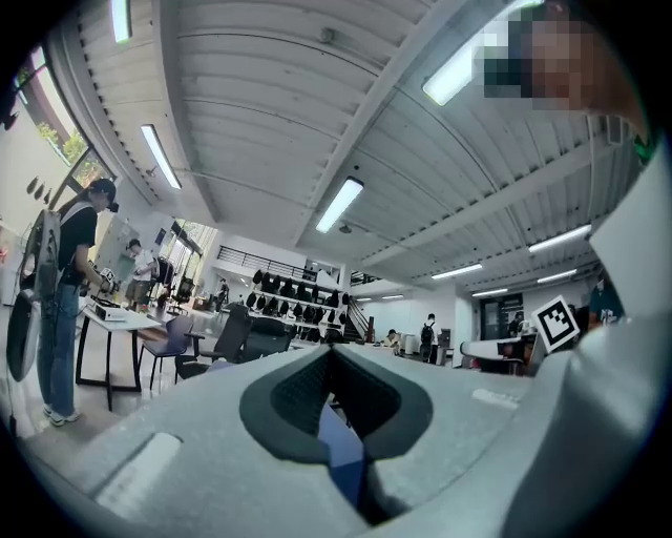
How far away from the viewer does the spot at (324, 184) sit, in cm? 182.9
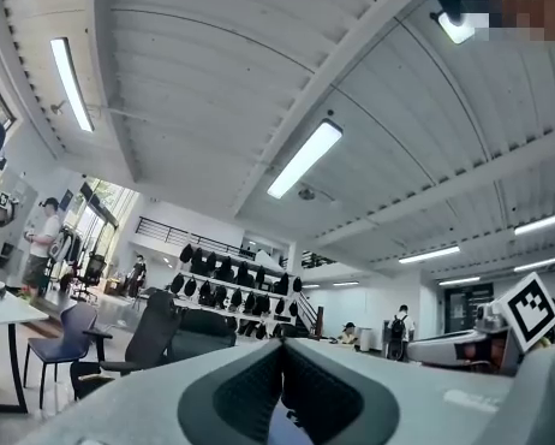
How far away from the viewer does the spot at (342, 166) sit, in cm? 214.0
